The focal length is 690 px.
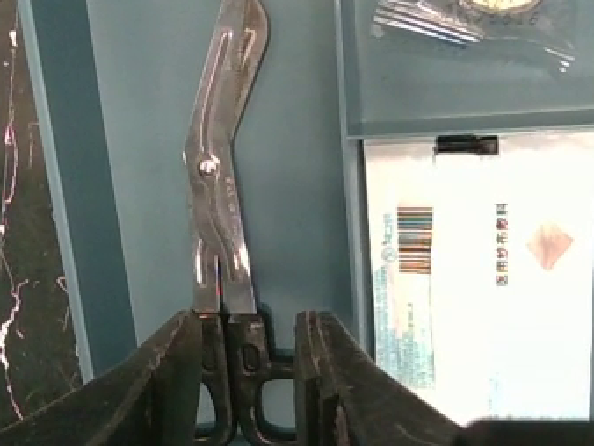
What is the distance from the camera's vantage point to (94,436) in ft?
0.254

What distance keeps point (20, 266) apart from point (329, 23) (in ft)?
0.402

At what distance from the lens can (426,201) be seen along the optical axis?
0.609 feet

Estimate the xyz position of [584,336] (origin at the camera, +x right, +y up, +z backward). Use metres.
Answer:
(0.077, -0.030, -0.185)

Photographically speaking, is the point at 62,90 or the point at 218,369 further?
the point at 218,369

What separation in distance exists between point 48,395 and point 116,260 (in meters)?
0.062

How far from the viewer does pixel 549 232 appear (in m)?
0.181

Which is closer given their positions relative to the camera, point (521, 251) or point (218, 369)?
point (521, 251)

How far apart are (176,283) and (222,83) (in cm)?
6.1

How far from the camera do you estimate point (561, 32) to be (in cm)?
17.0

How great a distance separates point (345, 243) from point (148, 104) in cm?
6.8

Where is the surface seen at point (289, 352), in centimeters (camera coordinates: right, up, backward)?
(-0.2, -3.9, -20.7)

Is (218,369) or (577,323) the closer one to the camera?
(577,323)

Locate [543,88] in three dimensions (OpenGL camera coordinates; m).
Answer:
(0.061, 0.033, -0.174)

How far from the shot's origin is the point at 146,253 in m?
0.207

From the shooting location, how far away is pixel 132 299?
0.213 m

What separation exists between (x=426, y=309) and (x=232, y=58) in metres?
0.087

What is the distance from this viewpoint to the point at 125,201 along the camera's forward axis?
0.205m

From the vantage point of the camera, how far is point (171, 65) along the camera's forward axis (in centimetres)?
19.1

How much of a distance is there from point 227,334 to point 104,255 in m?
0.043

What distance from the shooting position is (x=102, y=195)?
7.77 inches
